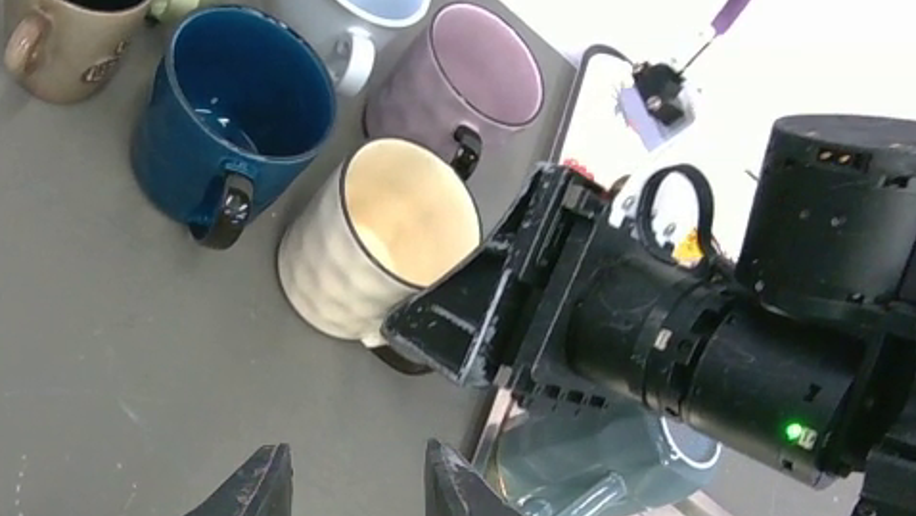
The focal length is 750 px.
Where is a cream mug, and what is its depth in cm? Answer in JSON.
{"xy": [389, 225], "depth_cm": 44.3}
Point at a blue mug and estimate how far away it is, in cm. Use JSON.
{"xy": [240, 110], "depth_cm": 42.7}
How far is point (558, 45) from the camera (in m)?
0.666
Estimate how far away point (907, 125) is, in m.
0.217
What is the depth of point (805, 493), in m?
0.626
